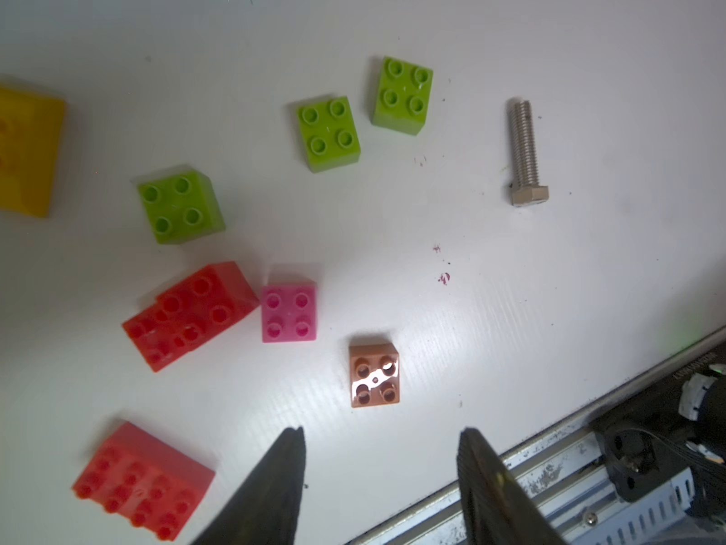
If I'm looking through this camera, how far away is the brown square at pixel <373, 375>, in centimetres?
19.2cm.
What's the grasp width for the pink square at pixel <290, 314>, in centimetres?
3.1cm.
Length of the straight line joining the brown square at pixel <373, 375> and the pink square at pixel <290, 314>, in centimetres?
6.3cm.
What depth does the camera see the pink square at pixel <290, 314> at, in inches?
7.1in.
